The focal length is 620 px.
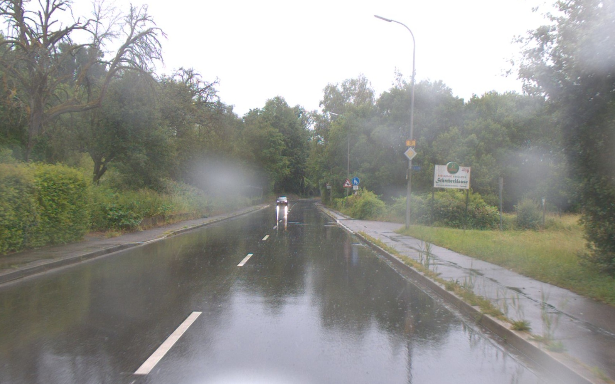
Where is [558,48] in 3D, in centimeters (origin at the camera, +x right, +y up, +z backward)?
(398, 217, -983)

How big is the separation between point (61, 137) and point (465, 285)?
25.3m

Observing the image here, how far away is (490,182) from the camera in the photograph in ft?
217

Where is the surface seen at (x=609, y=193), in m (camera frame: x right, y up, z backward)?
(5.03, -0.03, -10.33)

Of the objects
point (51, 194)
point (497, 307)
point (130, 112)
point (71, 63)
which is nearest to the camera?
point (497, 307)

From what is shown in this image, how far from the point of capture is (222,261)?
186 feet

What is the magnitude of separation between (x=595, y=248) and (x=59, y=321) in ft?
46.2

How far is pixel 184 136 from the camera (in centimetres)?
4308

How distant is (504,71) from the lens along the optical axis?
1120cm

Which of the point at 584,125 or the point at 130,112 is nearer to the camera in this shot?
the point at 584,125

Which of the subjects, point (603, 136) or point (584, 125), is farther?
point (603, 136)

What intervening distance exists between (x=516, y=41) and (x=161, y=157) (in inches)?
1022

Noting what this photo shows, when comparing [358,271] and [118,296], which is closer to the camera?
[118,296]

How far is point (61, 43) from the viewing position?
24158mm

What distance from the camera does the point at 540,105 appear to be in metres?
11.3

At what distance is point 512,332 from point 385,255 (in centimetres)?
1048

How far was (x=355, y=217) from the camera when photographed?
43.5 meters

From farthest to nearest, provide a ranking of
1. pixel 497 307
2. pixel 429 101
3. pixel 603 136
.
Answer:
pixel 429 101
pixel 603 136
pixel 497 307

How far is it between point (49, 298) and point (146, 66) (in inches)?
551

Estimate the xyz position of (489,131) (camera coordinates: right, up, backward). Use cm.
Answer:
(1936, 616, -6609)

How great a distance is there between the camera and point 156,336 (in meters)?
6.80

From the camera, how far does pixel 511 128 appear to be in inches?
2642

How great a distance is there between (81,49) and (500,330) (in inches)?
985
